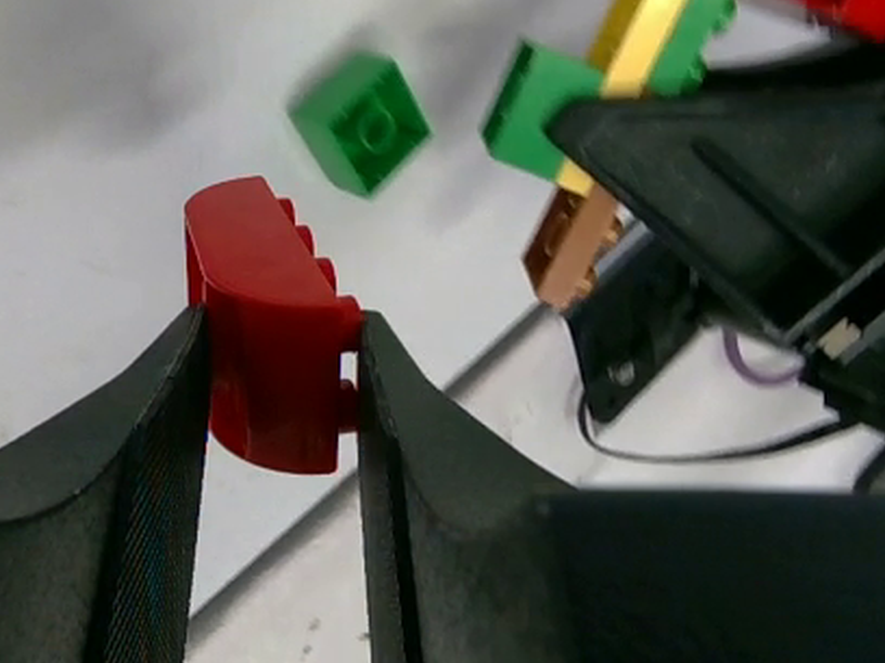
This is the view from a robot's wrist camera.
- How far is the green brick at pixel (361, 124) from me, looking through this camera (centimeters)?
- 26.2 cm.
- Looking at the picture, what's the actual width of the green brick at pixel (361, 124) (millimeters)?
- 37 mm.
